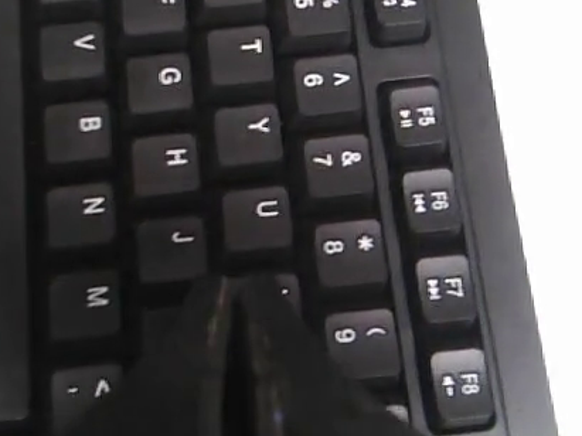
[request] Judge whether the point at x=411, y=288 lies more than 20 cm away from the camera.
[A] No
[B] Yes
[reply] A
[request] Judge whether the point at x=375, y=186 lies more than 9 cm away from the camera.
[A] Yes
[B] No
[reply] A
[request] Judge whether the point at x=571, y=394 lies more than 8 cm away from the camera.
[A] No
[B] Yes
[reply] B
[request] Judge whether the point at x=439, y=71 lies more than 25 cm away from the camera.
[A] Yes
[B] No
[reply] B
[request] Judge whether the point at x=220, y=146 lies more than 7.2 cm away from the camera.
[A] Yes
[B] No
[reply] A
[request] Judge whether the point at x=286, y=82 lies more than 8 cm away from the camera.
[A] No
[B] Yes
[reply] B
